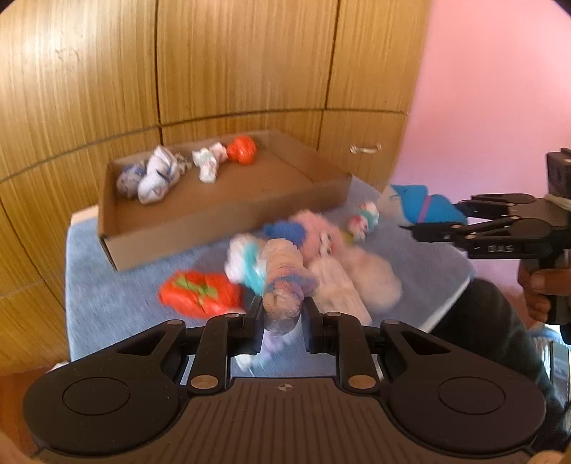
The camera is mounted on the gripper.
The toy @ <195, 293>: how wide? (Unit: centimeters) Answer: 3.9 cm
I'm trying to figure out if the cardboard box or the blue towel @ <110, 305> is closer to the camera. Which? Answer: the blue towel
Compute the depth of the toy @ <195, 293> in camera coordinates. (Unit: centimeters) Answer: 21.5 cm
